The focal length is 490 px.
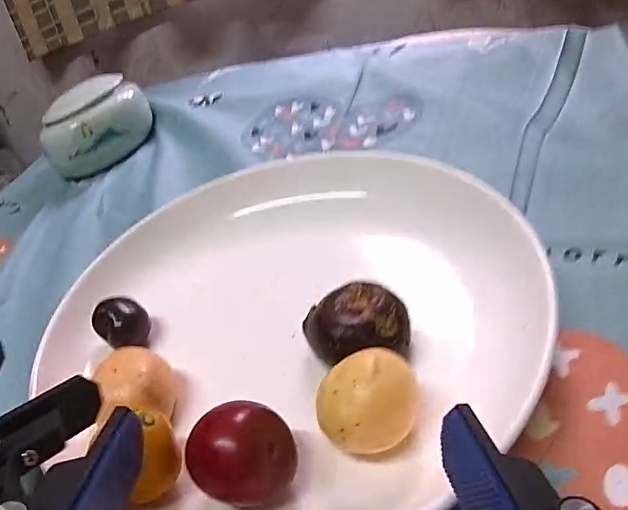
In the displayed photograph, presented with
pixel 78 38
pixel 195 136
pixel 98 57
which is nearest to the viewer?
pixel 195 136

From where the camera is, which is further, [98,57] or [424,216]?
[98,57]

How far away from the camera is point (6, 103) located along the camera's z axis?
1364mm

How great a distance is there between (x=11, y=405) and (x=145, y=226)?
0.146 m

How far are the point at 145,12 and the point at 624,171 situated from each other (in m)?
1.104

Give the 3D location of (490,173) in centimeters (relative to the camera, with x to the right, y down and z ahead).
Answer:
(11.6, -5.5, 30.9)

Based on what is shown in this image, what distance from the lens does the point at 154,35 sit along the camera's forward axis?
111.8cm

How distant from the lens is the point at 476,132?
0.353m

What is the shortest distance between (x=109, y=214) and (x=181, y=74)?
88.7cm

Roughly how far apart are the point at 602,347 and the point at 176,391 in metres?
0.197

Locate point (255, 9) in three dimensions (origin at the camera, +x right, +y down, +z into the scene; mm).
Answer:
(-129, -566, 1027)

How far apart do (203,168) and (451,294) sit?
0.272m

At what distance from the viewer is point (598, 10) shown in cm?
80.7

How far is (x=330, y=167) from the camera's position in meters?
0.311

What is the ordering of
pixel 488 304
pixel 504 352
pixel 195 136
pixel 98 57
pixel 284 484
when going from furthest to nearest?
1. pixel 98 57
2. pixel 195 136
3. pixel 488 304
4. pixel 504 352
5. pixel 284 484

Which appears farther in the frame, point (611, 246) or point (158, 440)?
point (611, 246)

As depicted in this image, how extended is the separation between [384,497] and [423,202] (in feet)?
0.545

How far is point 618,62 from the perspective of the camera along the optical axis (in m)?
0.383

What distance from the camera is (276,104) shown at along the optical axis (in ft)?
1.618

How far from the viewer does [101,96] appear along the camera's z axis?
0.489m

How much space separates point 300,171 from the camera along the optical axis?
1.040 ft

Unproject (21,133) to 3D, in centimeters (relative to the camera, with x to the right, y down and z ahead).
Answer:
(-98.6, -42.9, 142.5)

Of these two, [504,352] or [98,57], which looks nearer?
[504,352]
